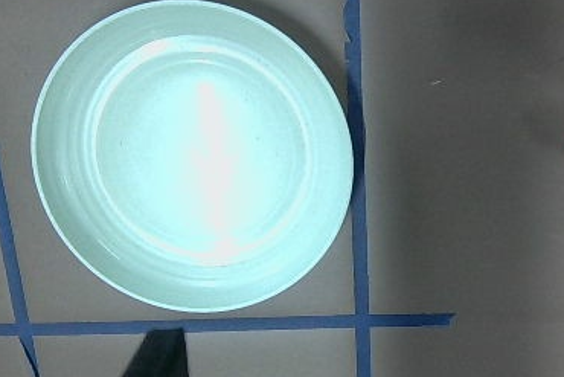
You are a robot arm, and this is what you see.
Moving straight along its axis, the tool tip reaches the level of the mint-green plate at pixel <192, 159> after 30 centimeters.
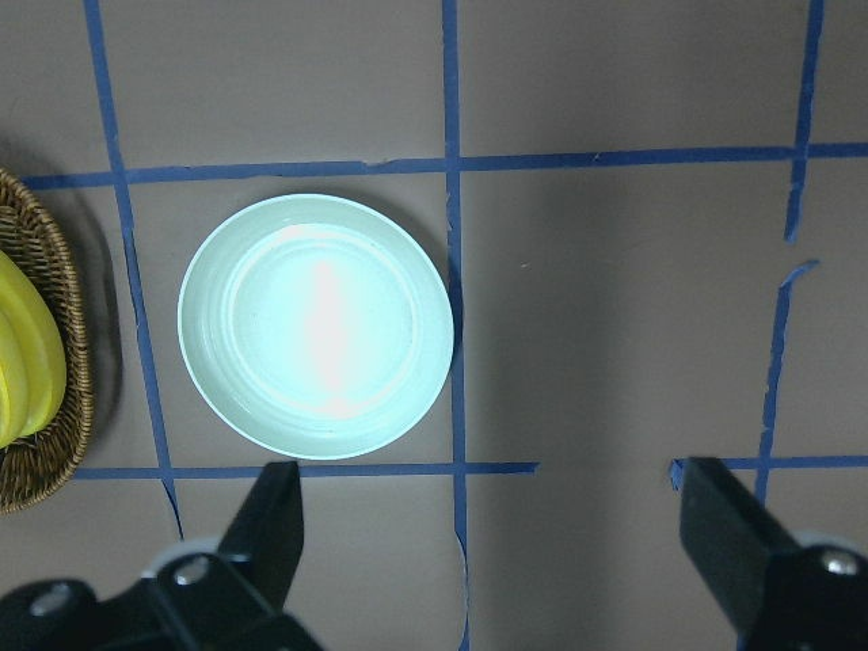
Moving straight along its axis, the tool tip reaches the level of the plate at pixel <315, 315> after 31 centimeters.
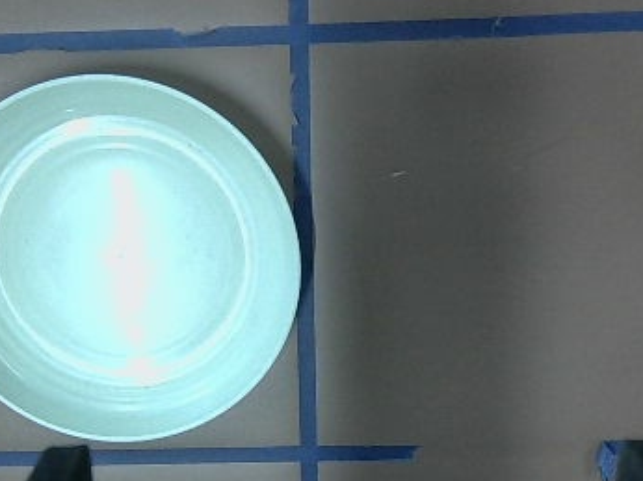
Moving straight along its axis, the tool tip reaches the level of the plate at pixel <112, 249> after 31 centimeters.
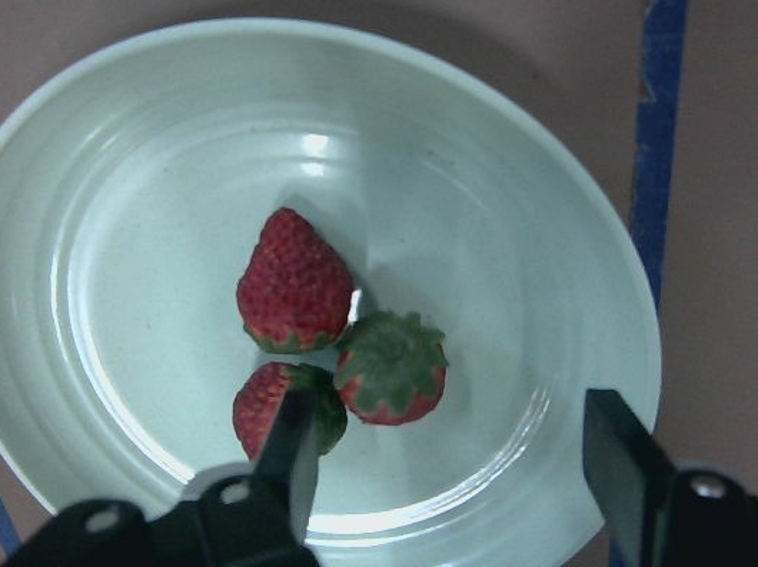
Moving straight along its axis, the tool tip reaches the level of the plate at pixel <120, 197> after 4 centimeters.
